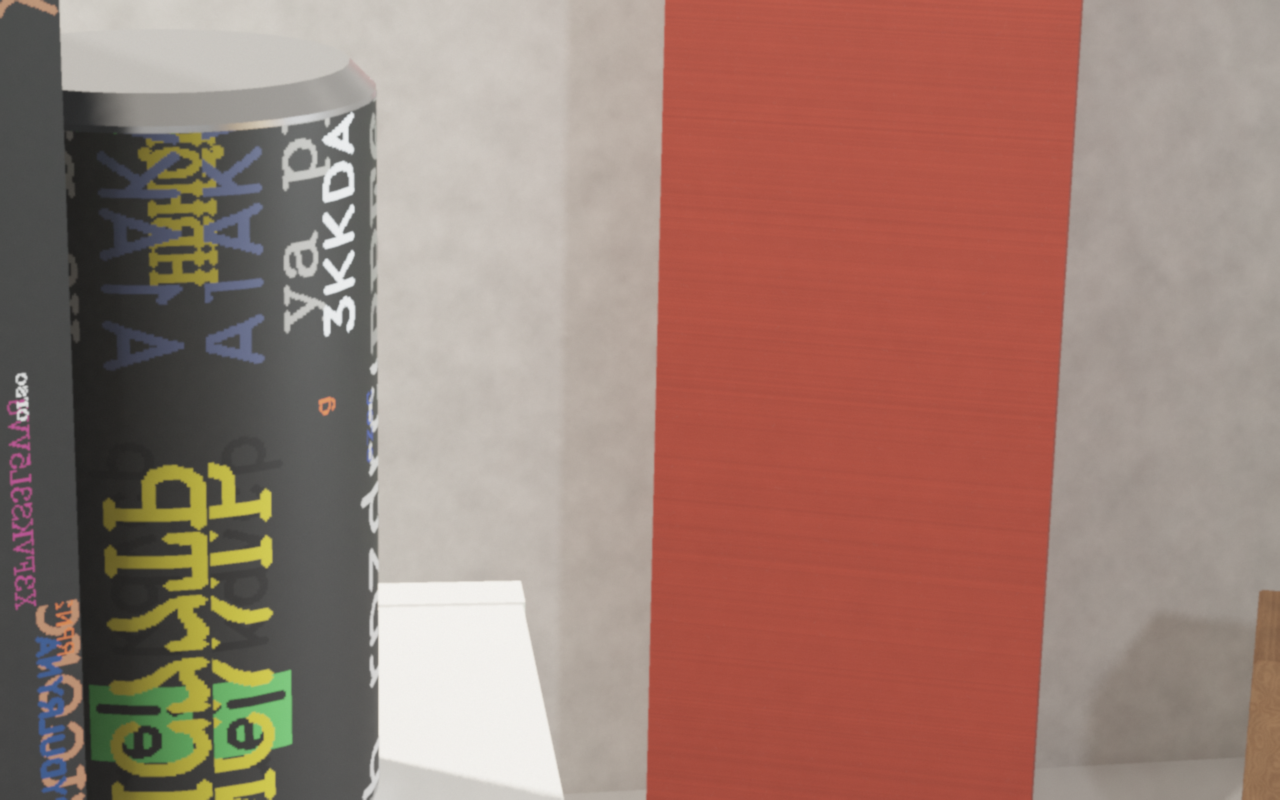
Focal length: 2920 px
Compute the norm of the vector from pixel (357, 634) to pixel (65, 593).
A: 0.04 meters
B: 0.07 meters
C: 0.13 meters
B
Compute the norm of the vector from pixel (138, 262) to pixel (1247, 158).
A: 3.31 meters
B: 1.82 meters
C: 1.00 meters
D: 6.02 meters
A
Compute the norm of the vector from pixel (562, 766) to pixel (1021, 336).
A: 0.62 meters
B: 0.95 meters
B
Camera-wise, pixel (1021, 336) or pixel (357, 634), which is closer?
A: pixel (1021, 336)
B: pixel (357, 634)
B
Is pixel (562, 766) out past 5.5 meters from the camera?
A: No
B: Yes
A
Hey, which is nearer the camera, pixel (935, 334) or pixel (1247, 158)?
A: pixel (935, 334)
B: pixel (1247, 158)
A
